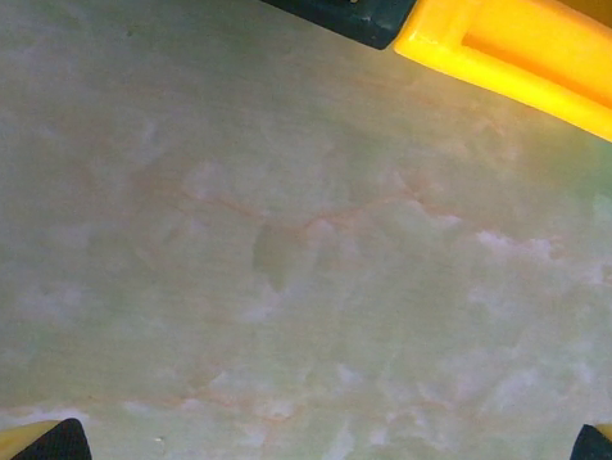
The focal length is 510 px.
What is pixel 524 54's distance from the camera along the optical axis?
0.487 ft

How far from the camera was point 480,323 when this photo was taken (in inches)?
7.04

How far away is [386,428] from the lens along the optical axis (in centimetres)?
16.3

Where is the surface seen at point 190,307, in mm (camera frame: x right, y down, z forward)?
(-33, 23, 147)

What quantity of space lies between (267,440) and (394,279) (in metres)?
0.066

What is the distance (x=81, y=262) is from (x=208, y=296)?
3.5cm

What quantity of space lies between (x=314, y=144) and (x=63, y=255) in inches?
3.19

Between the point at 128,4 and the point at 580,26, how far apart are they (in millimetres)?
130

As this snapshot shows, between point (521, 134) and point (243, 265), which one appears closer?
point (243, 265)

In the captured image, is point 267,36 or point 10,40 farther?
point 267,36

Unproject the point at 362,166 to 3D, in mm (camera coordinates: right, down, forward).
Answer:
(19, -21, 169)

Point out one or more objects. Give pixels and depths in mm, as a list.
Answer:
- bins (556,41): 147 mm

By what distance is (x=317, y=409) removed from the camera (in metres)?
0.156

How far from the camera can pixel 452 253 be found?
0.178 meters

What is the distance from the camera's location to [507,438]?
0.178 meters

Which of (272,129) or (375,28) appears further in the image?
(272,129)

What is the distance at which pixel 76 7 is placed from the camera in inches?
5.71

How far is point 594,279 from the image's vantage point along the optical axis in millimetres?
199
